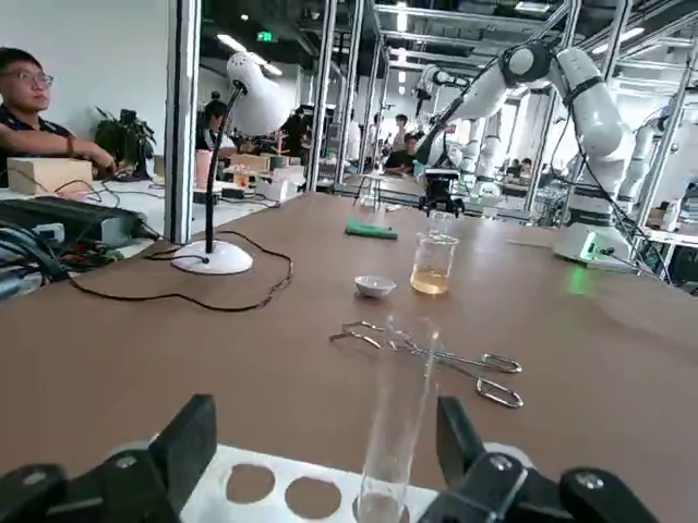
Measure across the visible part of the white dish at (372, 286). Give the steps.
Real size ≈ 6.2 cm
Opposite edges: (357, 287), (395, 287)
Size in the image = 395 - 357 = 38 px
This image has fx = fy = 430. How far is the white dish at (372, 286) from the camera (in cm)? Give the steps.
Distance from the camera = focal length × real size / size in the image = 430 × 6.2 / 38 = 70.2 cm
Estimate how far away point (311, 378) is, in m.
0.436
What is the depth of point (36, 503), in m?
0.089
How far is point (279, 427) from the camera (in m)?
0.356
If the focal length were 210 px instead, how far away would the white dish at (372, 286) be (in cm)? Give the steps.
Distance from the camera = focal length × real size / size in the image = 210 × 6.2 / 38 = 34.3 cm
